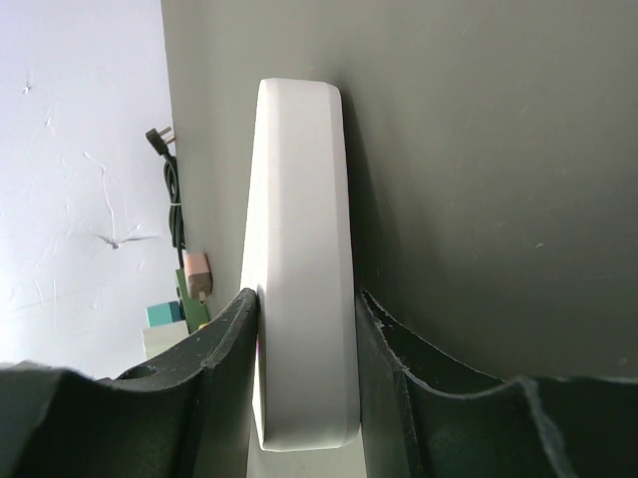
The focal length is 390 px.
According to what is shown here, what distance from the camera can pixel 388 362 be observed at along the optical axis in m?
0.079

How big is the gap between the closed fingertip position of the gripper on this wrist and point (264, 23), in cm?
16.7

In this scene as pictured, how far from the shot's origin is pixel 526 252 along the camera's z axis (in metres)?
0.094

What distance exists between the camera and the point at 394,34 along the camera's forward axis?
12.6 cm

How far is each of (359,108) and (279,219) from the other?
0.056m

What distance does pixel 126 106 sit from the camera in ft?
2.066

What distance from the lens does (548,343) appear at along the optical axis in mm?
91

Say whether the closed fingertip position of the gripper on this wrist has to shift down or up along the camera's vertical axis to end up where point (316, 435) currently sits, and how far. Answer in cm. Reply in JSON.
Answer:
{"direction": "down", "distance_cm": 3.8}

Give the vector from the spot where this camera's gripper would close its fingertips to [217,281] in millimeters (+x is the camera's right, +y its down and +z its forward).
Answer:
(-112, 25, 297)

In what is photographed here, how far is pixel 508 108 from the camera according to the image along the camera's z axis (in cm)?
9.3

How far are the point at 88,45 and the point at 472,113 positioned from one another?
0.676 metres

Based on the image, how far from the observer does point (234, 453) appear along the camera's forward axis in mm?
89

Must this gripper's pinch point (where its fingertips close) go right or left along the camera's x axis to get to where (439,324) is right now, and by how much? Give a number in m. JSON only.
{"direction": "right", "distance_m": 0.042}

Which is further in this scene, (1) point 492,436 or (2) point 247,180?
(2) point 247,180

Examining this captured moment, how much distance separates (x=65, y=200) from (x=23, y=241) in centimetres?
9.1

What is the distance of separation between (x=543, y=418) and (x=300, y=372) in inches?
3.65

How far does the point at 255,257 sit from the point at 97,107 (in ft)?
2.023

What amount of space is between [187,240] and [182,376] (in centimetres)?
59.4

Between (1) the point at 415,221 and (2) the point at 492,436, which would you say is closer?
(2) the point at 492,436

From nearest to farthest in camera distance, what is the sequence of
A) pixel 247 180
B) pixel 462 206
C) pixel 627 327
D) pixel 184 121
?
pixel 627 327
pixel 462 206
pixel 247 180
pixel 184 121

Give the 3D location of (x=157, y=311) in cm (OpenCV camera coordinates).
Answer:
(-23.1, 9.8, 55.4)

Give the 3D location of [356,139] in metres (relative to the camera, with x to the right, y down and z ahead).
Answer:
(0.015, -0.040, 0.154)

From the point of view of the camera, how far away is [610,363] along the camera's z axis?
8.0 cm

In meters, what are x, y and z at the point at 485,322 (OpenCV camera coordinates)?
(0.046, 0.022, 0.107)

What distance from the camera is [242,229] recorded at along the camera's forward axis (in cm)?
32.0

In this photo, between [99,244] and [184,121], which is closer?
[184,121]

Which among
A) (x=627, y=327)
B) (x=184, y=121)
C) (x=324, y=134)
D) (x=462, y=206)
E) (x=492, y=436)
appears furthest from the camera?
(x=184, y=121)
